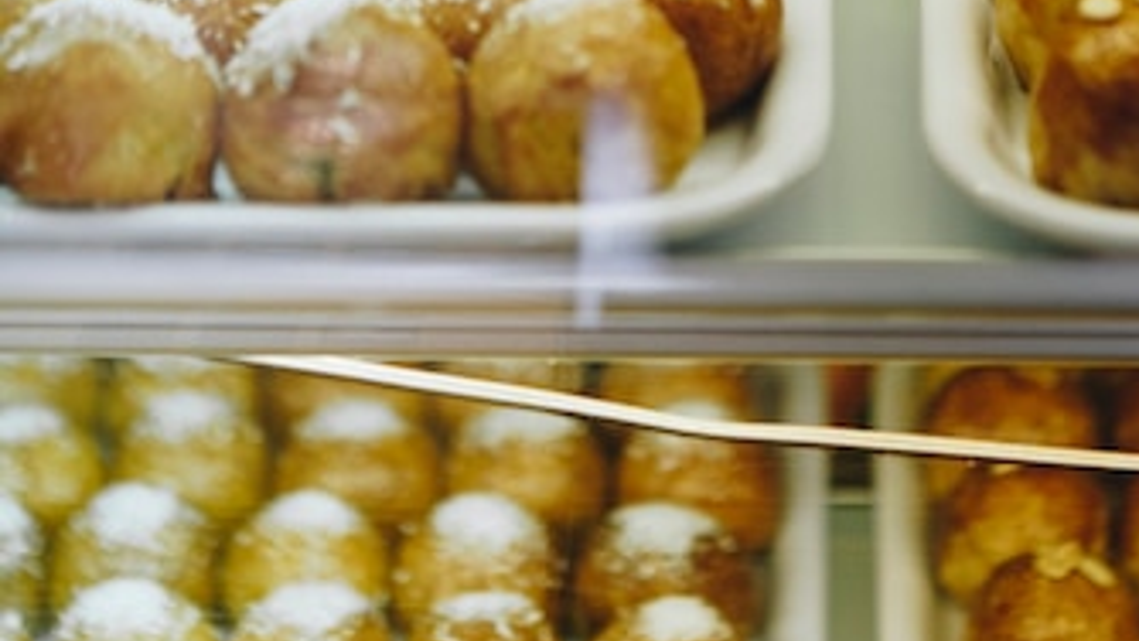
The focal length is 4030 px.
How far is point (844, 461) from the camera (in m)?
1.318
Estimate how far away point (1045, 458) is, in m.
1.281
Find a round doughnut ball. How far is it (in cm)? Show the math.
Pixel: (342, 103)
Opposite edges: (226, 93), (458, 114)
Apparent size = sqrt((458 - 226)**2 + (114 - 93)**2) = 233 px
Actual size ~ 6.2 cm
Depth = focal length * actual size / apparent size = 4030 * 6.2 / 233 = 107.2 cm
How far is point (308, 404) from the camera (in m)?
1.332
